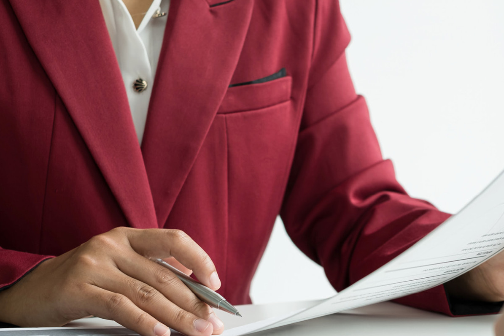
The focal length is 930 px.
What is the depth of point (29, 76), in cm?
86.5
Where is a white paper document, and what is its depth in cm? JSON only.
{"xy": [473, 220], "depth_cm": 57.8}
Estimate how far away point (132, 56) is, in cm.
92.3
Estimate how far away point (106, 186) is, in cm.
89.5
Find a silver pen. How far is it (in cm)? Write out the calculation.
Location: (201, 290)
Endpoints: (152, 259), (241, 316)
Size in pixels = sqrt((241 - 152)**2 + (316 - 259)**2) = 106 px
Real size ~ 7.5 cm
Depth = focal length * real size / size in pixels = 930 * 7.5 / 106 = 65.8 cm
